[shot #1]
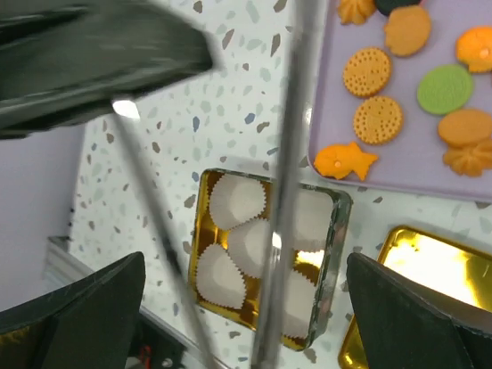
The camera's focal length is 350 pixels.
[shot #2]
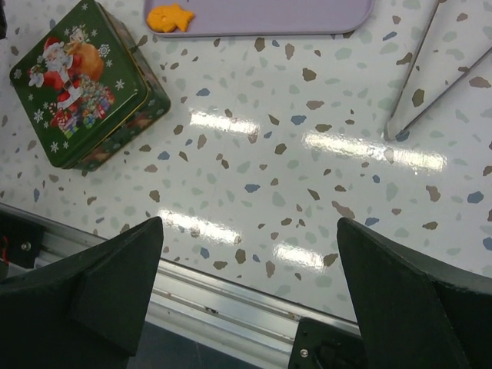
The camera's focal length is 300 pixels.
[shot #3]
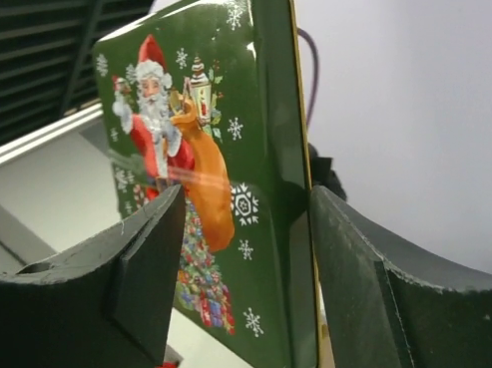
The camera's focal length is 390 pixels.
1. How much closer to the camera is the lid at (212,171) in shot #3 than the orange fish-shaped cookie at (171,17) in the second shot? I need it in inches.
8.9 inches
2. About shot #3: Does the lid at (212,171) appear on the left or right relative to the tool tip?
left
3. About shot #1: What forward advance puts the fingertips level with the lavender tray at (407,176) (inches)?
6.7 inches
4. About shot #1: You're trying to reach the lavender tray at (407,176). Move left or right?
right
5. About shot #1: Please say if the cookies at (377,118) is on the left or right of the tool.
right
